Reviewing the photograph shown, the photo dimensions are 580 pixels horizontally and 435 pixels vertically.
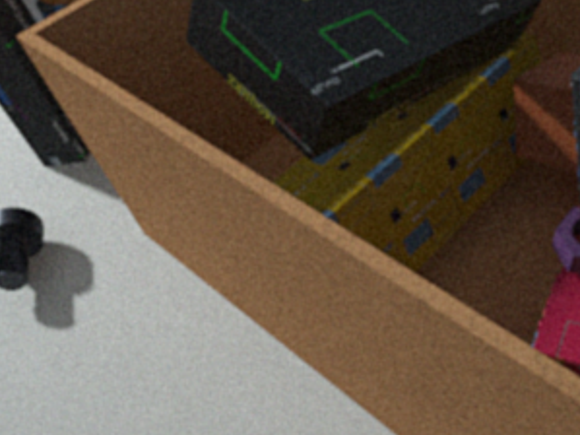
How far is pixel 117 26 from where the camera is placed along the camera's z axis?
449mm

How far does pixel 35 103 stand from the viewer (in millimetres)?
574

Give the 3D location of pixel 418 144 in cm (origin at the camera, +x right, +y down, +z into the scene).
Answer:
(7.3, -4.2, 40.5)

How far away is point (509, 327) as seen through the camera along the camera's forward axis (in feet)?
1.34

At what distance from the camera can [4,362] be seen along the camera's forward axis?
1.633 feet

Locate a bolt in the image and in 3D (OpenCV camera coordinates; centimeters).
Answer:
[12,243], at (-18.5, 1.8, 53.0)

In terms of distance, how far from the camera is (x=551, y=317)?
1.184 feet

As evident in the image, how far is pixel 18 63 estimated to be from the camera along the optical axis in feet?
1.79

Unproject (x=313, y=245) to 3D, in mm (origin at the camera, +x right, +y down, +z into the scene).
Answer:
(9, 11, 284)

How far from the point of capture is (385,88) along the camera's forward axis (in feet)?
1.12

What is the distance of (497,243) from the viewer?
449 millimetres
